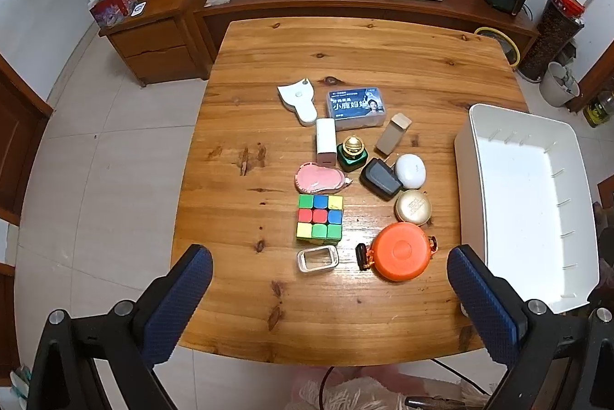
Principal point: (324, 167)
Query: Determine the 3D coordinates of the pink oval tape dispenser in the camera frame, defined as x right, y down, z forward, and express them in inches.
Result: (-0.4, 0.6, 15.4)
Query: Determine the 3D coordinates of the gold lid in the camera frame, defined as x right, y down, z forward, and express them in inches.
Result: (1.3, -0.7, 14.9)
Query: where is the black car key fob relative to the camera? answer as x, y, z in inches, using x right, y down, z forward.
Result: (2.9, 0.6, 15.1)
Query: x, y, z in inches of the gold round compact relative to the camera (x right, y down, z forward)?
Result: (4.6, 2.2, 14.7)
